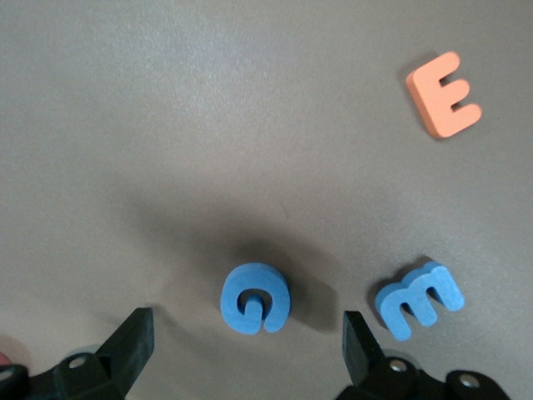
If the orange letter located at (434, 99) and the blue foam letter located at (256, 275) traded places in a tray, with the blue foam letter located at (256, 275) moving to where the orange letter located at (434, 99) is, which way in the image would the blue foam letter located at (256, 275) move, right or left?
Right
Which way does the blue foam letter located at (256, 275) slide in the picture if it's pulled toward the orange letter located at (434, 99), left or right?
Right
